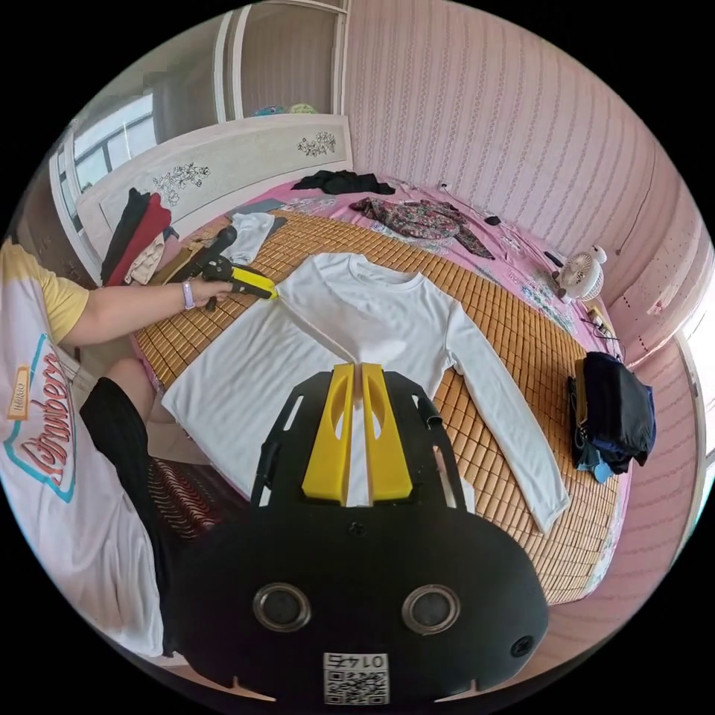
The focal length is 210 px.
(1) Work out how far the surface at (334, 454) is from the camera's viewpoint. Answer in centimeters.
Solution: approximately 6.9 centimeters
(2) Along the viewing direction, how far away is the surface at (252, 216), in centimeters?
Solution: approximately 64.4 centimeters
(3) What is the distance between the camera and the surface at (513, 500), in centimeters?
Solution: approximately 27.5 centimeters
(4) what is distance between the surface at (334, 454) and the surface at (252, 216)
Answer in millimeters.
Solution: approximately 943 millimeters
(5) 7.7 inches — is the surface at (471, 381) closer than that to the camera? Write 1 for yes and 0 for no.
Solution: 0
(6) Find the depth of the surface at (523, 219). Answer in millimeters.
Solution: approximately 969 millimeters
